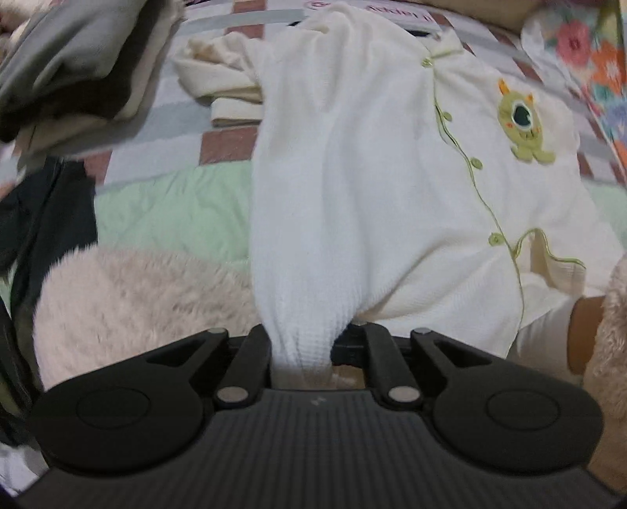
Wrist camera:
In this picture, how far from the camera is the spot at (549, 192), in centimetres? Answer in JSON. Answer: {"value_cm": 32.1}
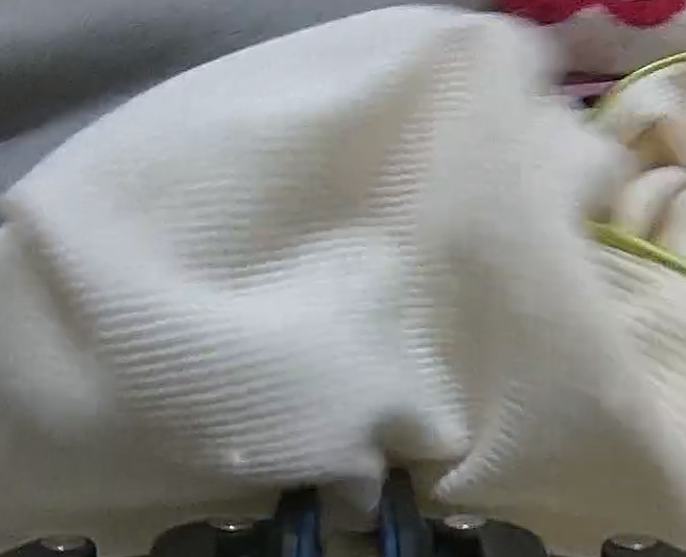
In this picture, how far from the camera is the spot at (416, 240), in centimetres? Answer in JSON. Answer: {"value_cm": 12.2}
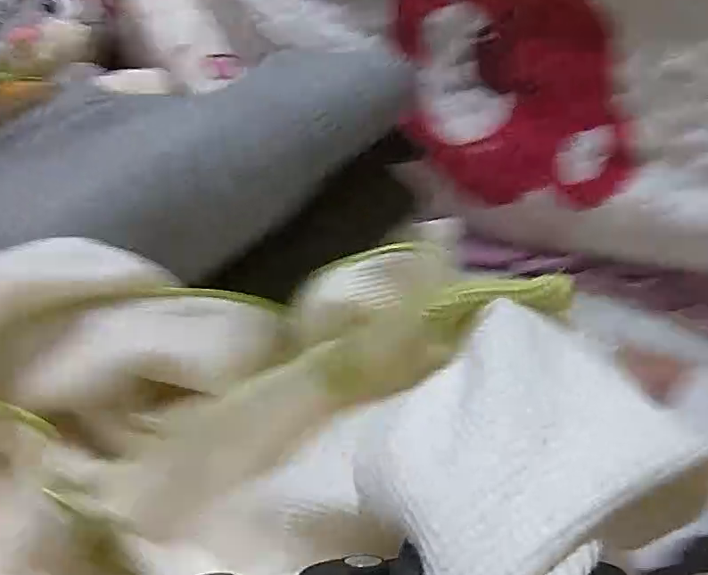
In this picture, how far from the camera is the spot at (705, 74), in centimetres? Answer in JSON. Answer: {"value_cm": 37.0}
